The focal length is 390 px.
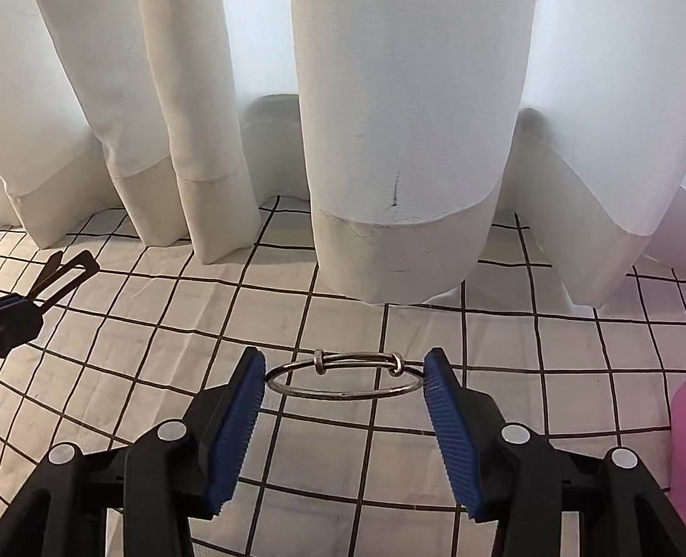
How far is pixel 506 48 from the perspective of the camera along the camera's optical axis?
0.12 m

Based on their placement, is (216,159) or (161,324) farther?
(161,324)

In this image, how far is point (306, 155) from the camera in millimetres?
165

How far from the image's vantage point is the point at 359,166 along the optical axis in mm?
150

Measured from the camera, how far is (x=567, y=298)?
8.50 inches

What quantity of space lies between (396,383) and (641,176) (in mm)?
164

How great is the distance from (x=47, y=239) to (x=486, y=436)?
372 millimetres

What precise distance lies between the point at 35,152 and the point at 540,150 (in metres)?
0.37

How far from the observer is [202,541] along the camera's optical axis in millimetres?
144

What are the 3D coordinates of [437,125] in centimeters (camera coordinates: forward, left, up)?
(13.5, -3.6, 5.8)

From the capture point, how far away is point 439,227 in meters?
0.18

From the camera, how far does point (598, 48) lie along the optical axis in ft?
0.45

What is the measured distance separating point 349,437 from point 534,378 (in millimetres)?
104

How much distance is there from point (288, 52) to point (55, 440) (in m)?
0.28

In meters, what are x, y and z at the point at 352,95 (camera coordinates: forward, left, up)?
(0.126, -0.004, 0.065)

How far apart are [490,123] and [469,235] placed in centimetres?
6.7

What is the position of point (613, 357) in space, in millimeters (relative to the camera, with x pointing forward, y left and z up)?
(187, -163, -48)

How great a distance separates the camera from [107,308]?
0.23 meters

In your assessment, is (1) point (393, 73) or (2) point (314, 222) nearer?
(1) point (393, 73)

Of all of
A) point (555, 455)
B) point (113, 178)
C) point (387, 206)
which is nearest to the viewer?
point (555, 455)

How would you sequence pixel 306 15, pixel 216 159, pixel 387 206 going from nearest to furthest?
pixel 306 15 → pixel 387 206 → pixel 216 159

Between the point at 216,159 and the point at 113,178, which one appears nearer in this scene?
the point at 216,159

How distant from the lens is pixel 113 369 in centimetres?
20.4
